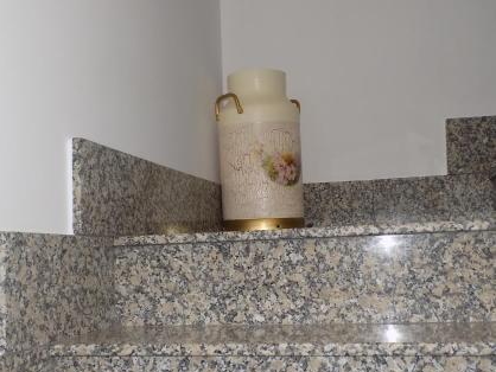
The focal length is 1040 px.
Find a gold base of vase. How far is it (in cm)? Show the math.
Position in the image: (264, 224)
Edges: (224, 225), (304, 223)
Size in pixels = √((304 - 224)² + (225 - 223)²) = 80 px
Real size ≈ 15.9 cm
Depth = focal length × real size / size in pixels = 1040 × 15.9 / 80 = 206.7 cm
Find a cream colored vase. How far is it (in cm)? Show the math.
Position in the image: (260, 153)
Edges: (254, 70), (265, 229)
Size in pixels = √((265 - 254)² + (229 - 70)²) = 159 px
Real size ≈ 31.8 cm
Depth = focal length × real size / size in pixels = 1040 × 31.8 / 159 = 208.0 cm
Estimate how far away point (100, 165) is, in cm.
169.4
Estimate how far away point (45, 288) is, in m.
1.53
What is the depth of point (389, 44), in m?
2.51
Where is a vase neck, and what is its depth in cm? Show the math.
Position in the image: (258, 83)
Edges: (227, 82), (285, 84)
Size in pixels = √((285 - 227)² + (84 - 82)²) = 58 px
Real size ≈ 11.9 cm
Depth = focal length × real size / size in pixels = 1040 × 11.9 / 58 = 213.4 cm
